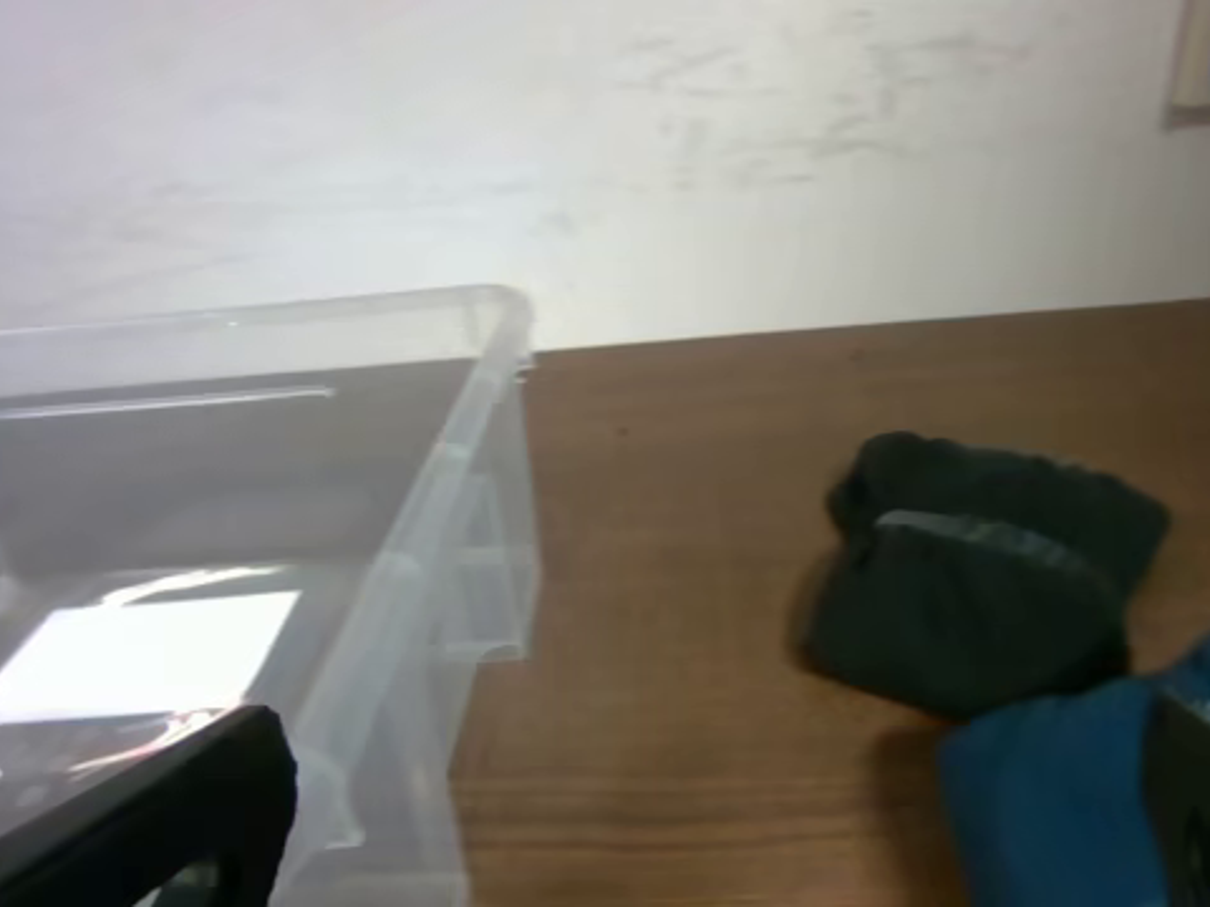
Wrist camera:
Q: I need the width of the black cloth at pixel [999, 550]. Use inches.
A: About 4.2 in.
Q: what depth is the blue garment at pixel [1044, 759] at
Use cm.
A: 22.2 cm from the camera.
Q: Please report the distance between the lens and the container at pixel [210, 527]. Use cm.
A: Looks like 40.4 cm.
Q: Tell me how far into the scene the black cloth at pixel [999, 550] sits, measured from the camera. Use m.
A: About 0.321 m from the camera.
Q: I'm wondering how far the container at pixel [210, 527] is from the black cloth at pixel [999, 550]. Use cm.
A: My estimate is 36.9 cm.
